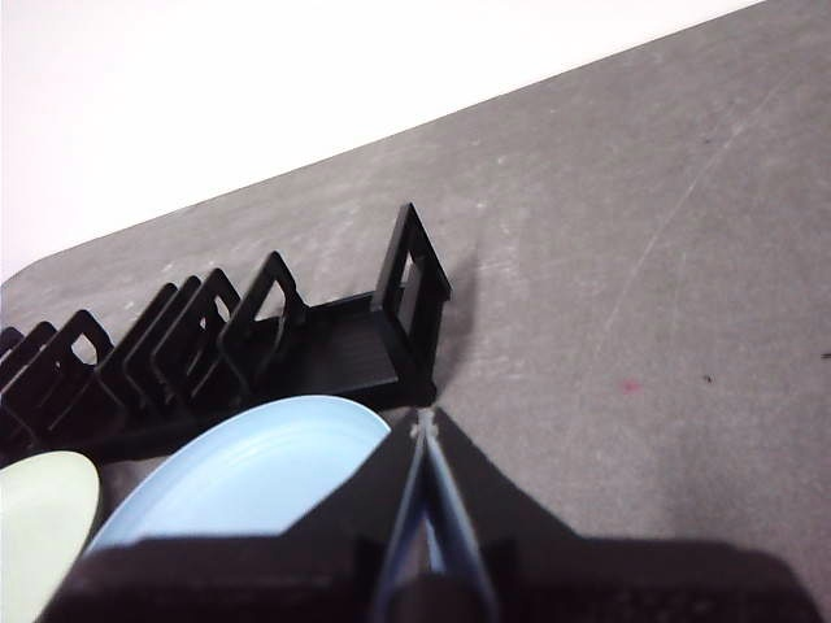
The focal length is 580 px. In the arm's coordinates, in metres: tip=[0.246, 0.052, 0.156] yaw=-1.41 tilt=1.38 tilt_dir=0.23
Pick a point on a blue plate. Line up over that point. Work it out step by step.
Blue plate: pixel (248, 474)
Going straight down, the gripper lands: below the image
Offset right in the image ≈ -0.147 m
Offset up in the image ≈ 0.128 m
Image right, in the arm's axes = (cos(yaw), sin(yaw)) = (cos(-1.41), sin(-1.41)) = (0.160, -0.987)
Image up, in the arm's axes = (-sin(yaw), cos(yaw)) = (0.987, 0.160)
Move = offset right × image right + offset up × image up = -0.147 × (0.160, -0.987) + 0.128 × (0.987, 0.160) = (0.103, 0.166) m
Target = tip + move = (0.246, 0.052) + (0.103, 0.166) = (0.349, 0.218) m
Distance to move = √(0.103² + 0.166²) = 0.195 m
Lined up before moving (within 0.02 m)? 0.195 ≥ 0.02, so no
